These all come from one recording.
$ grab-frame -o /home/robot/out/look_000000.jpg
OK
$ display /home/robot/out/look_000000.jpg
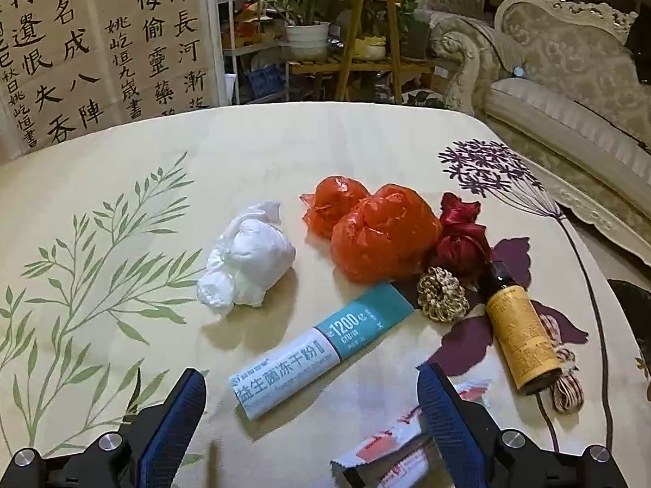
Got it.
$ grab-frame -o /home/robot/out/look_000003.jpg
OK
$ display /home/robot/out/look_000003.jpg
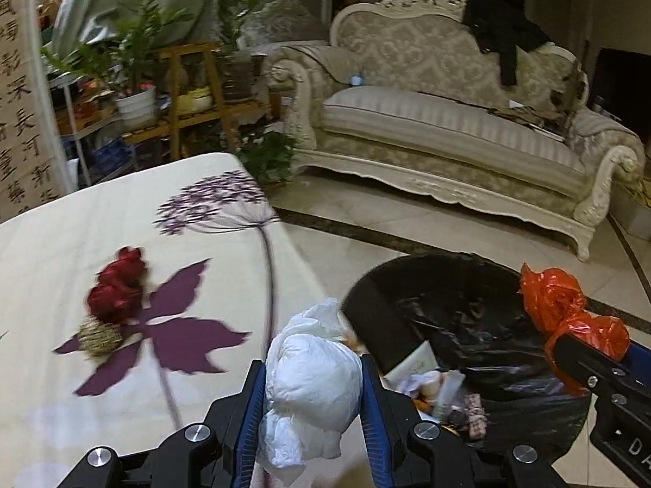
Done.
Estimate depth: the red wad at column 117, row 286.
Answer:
188 mm.
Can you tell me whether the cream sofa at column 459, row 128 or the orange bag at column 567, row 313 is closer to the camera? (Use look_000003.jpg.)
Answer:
The orange bag.
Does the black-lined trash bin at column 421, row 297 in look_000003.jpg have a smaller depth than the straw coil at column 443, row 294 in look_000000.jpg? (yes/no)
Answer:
No.
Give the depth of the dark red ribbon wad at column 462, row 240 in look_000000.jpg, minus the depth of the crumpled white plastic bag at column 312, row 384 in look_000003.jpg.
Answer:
69 mm.
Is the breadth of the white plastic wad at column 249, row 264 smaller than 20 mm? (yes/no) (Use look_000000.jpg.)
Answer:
No.
